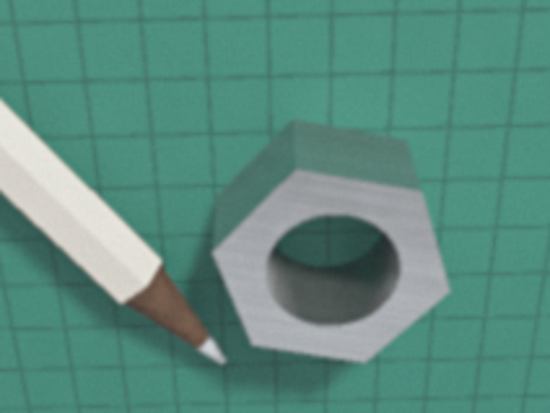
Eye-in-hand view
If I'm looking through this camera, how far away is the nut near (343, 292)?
Roughly 16.2 cm
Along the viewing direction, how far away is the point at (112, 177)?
Roughly 16.0 cm
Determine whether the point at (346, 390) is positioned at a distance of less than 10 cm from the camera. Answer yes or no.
No
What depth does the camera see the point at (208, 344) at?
Roughly 16.9 cm
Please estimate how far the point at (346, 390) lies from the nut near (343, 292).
Roughly 3.0 cm
